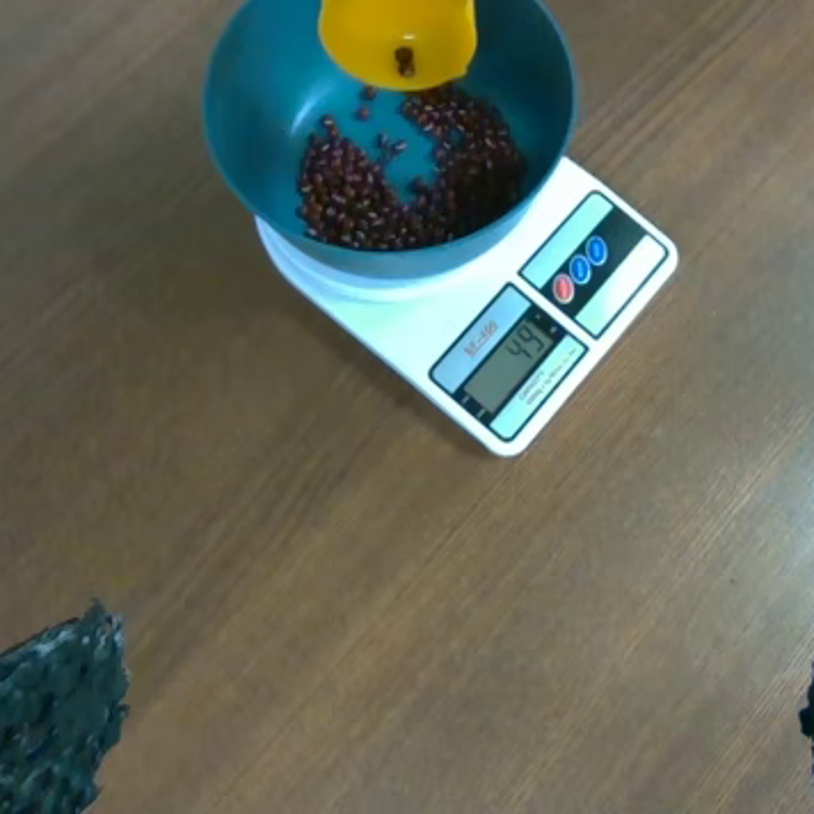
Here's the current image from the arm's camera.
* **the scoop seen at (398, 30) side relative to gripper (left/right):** Left.
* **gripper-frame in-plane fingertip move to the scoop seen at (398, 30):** 1.3 inches left / 3.0 inches up.
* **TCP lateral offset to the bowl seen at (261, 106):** 4.3 inches left.
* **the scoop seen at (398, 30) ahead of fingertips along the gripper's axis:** 10.7 inches.
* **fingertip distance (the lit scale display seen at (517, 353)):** 11.9 inches.
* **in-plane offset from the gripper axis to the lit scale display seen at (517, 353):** 0.8 inches right / 3.0 inches down.
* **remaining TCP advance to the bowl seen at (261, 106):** 12.9 inches.
